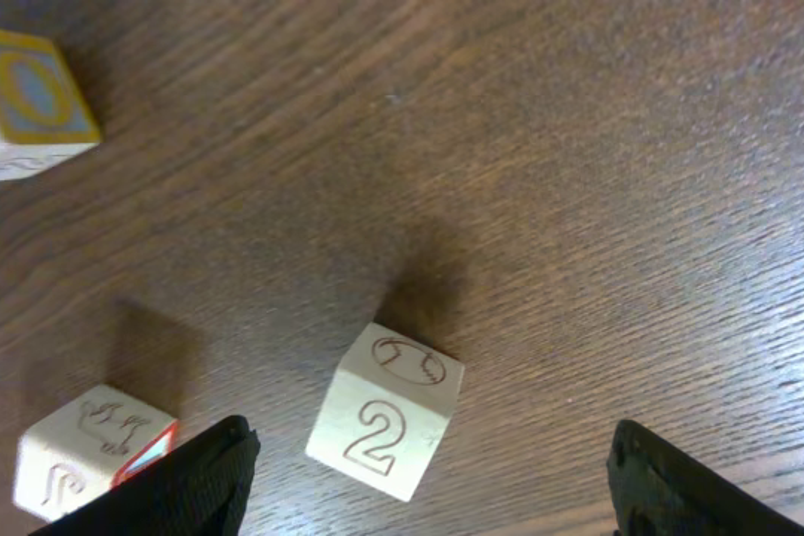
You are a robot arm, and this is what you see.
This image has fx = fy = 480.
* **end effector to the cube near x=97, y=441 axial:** 39 millimeters
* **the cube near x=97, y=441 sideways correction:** Left: 102 millimeters
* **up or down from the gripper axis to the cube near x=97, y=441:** Down
